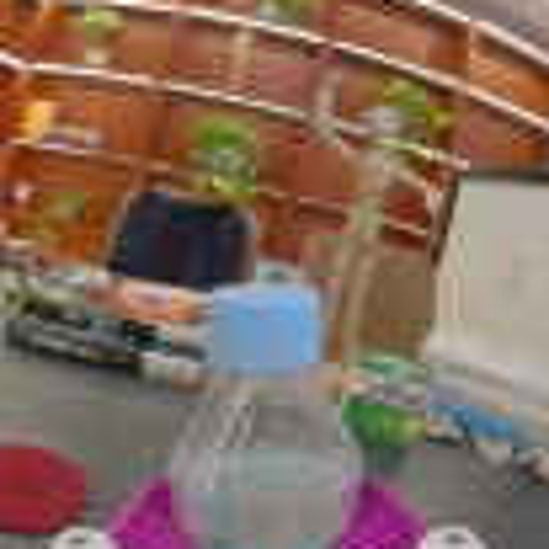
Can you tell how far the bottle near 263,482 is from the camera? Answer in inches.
3.6 in from the camera.

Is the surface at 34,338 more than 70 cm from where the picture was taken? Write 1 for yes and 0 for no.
0

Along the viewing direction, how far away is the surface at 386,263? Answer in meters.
Roughly 1.236 m.

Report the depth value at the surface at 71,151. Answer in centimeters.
227.0 cm, roughly.

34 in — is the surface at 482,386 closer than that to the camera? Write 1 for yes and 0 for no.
1

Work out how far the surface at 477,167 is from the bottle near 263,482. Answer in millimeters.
About 1390 mm, straight-line.

